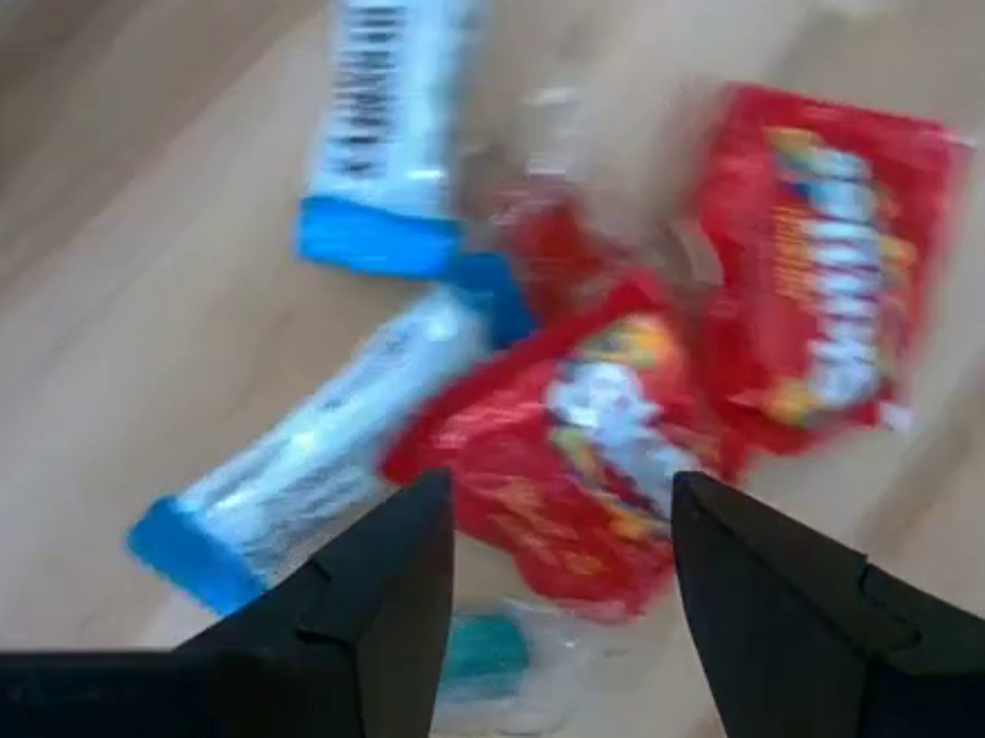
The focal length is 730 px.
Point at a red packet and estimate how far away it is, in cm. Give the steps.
Position in the image: (566, 431)
Endpoints: (502, 549), (670, 330)
Size in pixels = √((670 − 502)² + (549 − 330)²) = 276 px
Real size ≈ 5.7 cm
Depth = focal length × real size / size in pixels = 730 × 5.7 / 276 = 15.1 cm
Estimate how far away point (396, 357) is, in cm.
14.2
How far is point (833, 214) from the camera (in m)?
0.154
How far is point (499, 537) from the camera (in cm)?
15.3
